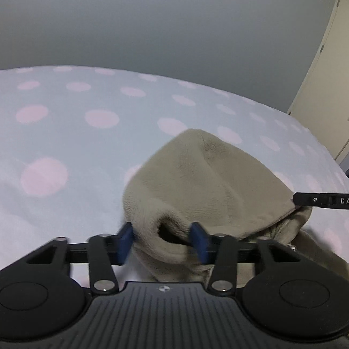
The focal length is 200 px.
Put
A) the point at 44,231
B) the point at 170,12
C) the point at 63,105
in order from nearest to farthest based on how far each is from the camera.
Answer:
the point at 44,231 < the point at 63,105 < the point at 170,12

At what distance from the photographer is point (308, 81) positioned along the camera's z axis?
1.65 metres

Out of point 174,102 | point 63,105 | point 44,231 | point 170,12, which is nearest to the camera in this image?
point 44,231

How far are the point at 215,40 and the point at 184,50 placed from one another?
0.873 feet

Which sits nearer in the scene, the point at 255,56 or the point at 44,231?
the point at 44,231

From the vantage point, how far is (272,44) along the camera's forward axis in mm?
1354

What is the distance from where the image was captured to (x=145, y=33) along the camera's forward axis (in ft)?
3.75

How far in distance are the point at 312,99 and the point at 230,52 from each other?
3.407ft

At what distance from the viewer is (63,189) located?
0.837 feet

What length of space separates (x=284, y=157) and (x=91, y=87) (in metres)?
0.59

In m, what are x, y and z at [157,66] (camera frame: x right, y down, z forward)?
(-0.117, -0.799, 1.343)

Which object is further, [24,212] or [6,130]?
[6,130]

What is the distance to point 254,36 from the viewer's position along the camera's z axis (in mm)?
1291

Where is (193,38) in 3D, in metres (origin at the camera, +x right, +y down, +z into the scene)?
(0.158, -1.001, 1.239)

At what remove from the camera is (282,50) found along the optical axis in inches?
55.50

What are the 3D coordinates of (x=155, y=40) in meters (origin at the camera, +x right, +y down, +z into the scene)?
(-0.117, -0.944, 1.198)

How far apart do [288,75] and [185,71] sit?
109.2 centimetres

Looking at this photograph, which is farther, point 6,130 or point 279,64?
point 279,64

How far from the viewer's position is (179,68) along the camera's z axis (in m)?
1.40

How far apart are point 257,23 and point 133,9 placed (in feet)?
3.18

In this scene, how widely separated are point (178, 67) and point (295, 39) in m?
1.20

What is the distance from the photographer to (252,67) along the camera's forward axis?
59.31 inches

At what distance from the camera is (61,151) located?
0.30m
